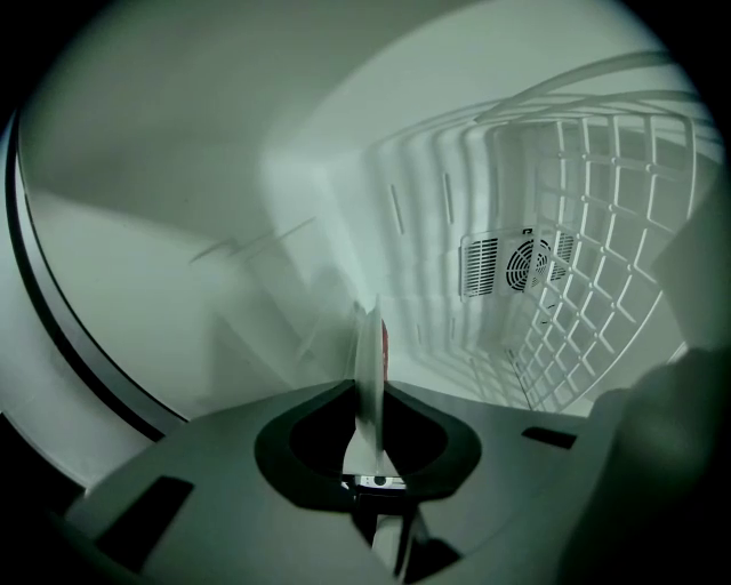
Judging from the image, how far is the point at <484, 275> from the point at <426, 178>? Answer in meters. Use a full sentence.
The segment joining the point at <484, 275> and the point at <426, 178> has a length of 0.152 meters.
depth of the point at <386, 192>
Answer in meters. Tell me briefly.
The scene depth at the point at <386, 192> is 0.164 meters.
Is it the case that the point at <414, 149> lies farther from the camera than the point at <474, 224>?
no
Checking: how far is the point at <344, 262> from my camera right now? Answer in meters. Use a full sentence.
Measured from the camera, the point at <344, 262> is 0.205 meters away.
Camera-wise, the point at <484, 275> or the point at <426, 178>, which is closer? Use a full sentence.
Between the point at <484, 275> and the point at <426, 178>, the one that comes first in depth is the point at <426, 178>.
What is the depth value of the point at <400, 250>? Answer in meters. Tell me briefly.
The point at <400, 250> sits 0.203 meters from the camera.
Taking depth into account, what's the distance between the point at <414, 149> and the point at <400, 250>? Answer in meters. Use a full sentence.
The distance separating the point at <414, 149> and the point at <400, 250> is roughly 0.111 meters.
Calculate the distance from the point at <344, 262> to the point at <474, 224>. Answer in meters. Use a full sentence.
The actual distance between the point at <344, 262> and the point at <474, 224> is close to 0.161 meters.
